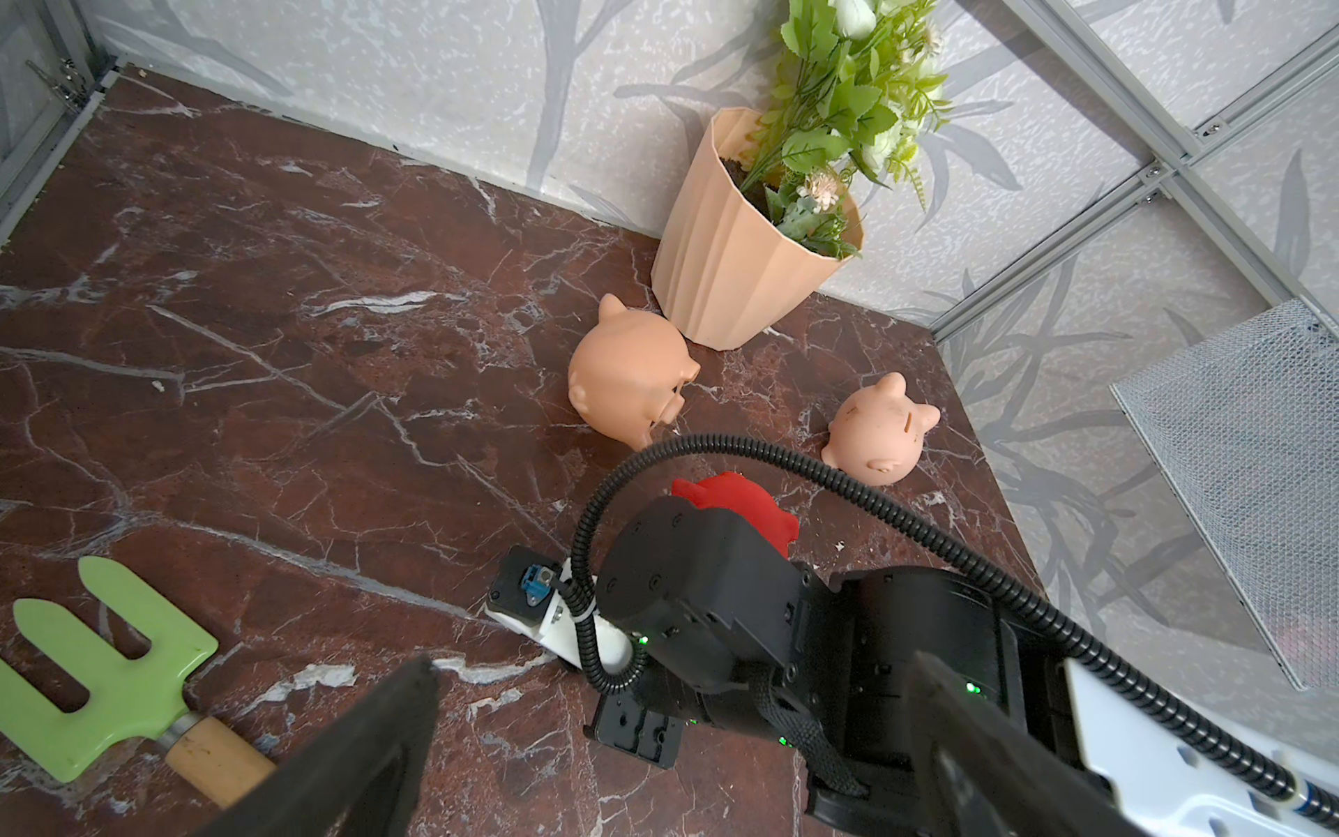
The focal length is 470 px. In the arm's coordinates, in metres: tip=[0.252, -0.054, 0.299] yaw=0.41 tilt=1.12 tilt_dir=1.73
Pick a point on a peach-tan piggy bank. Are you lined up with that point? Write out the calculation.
Peach-tan piggy bank: at (630, 370)
Going straight down, the gripper lands at: (461, 729)
Error right in the picture ~ 0.065 m
Error up in the picture ~ 0.235 m
Picture right, in the arm's axes = (cos(yaw), sin(yaw)) = (cos(0.41), sin(0.41)) = (0.917, 0.399)
Picture up, in the arm's axes = (-sin(yaw), cos(yaw)) = (-0.399, 0.917)
Move = error right * picture right + error up * picture up = 0.065 * (0.917, 0.399) + 0.235 * (-0.399, 0.917) = (-0.034, 0.241) m
New position = tip + move = (0.252, -0.054) + (-0.034, 0.241) = (0.218, 0.187) m
Length of the move = sqrt((-0.034)**2 + 0.241**2) = 0.243 m
Lined up (within 0.02 m)? 0.243 >= 0.02, so no
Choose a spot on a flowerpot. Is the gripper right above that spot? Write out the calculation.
Flowerpot: at (732, 274)
Going straight down, the gripper lands at: (461, 729)
Error right in the picture ~ 0.157 m
Error up in the picture ~ 0.363 m
Picture right, in the arm's axes = (cos(yaw), sin(yaw)) = (cos(0.41), sin(0.41)) = (0.917, 0.399)
Picture up, in the arm's axes = (-sin(yaw), cos(yaw)) = (-0.399, 0.917)
Move = error right * picture right + error up * picture up = 0.157 * (0.917, 0.399) + 0.363 * (-0.399, 0.917) = (-0.001, 0.396) m
New position = tip + move = (0.252, -0.054) + (-0.001, 0.396) = (0.251, 0.342) m
Length of the move = sqrt((-0.001)**2 + 0.396**2) = 0.396 m
Lined up (within 0.02 m)? 0.396 >= 0.02, so no
